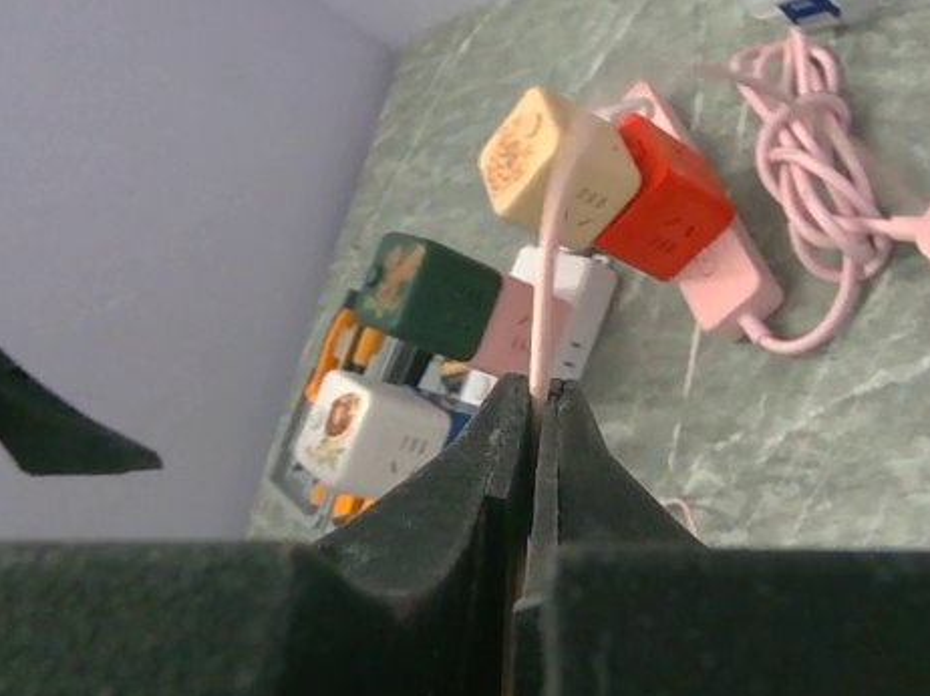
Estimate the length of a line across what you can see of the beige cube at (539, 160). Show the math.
Actual size ≈ 7.6 cm
Endpoints: (495, 131), (617, 212)
Size in pixels = sqrt((617 - 495)^2 + (212 - 131)^2) = 146 px
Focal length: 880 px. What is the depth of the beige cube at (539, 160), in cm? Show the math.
Distance from the camera = focal length * actual size / size in pixels = 880 * 7.6 / 146 = 45.8 cm
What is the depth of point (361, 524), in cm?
8.3
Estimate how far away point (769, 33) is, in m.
0.554
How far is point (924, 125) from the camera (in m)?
0.448
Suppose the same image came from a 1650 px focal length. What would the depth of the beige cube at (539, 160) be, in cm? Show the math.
Distance from the camera = focal length * actual size / size in pixels = 1650 * 7.6 / 146 = 85.9 cm
